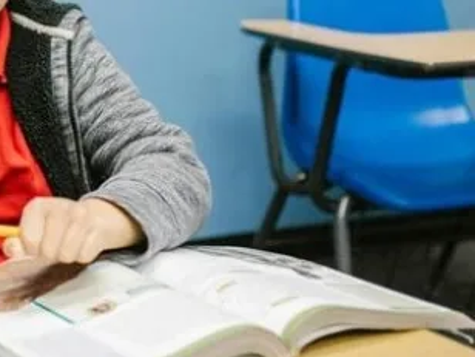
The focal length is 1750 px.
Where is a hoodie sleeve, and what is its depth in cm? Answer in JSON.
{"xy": [138, 152], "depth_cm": 171.4}
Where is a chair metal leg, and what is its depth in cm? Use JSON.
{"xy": [346, 268], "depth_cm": 286.1}
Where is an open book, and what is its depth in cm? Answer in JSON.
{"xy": [156, 326], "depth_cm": 137.5}
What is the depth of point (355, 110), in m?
3.193
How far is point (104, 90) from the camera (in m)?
1.767
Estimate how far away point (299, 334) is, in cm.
138.6
